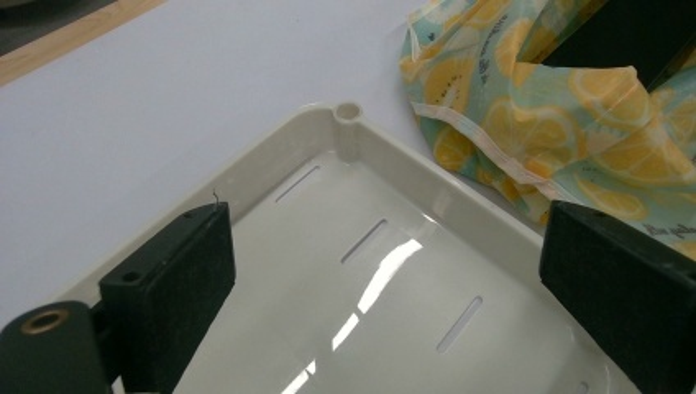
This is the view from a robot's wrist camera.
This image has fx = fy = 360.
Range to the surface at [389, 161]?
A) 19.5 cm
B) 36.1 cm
A) 19.5 cm
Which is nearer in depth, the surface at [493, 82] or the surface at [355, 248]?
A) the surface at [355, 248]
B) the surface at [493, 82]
B) the surface at [493, 82]
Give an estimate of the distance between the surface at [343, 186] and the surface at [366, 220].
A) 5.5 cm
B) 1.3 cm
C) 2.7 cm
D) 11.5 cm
C) 2.7 cm
